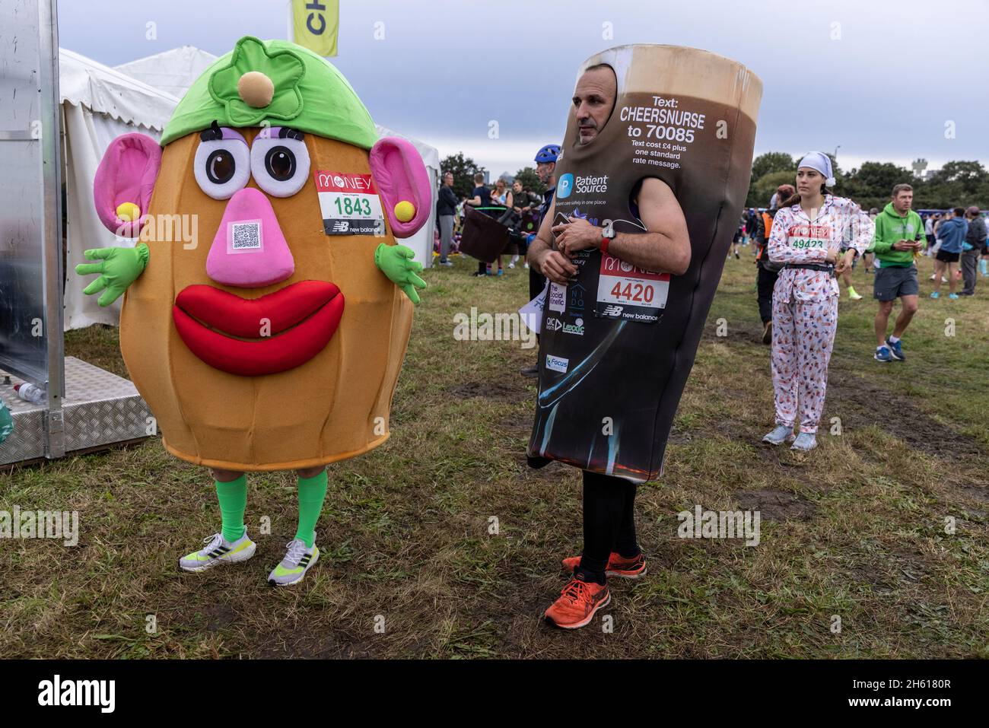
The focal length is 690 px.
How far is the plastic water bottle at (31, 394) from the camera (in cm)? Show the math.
Edges: (13, 388), (46, 397)
True span ≈ 19.7 cm
Span in pixels = sqrt((46 - 13)^2 + (397 - 388)^2) = 34 px
Distance = focal length * true span / span in pixels = 690 * 19.7 / 34 = 399.8 cm
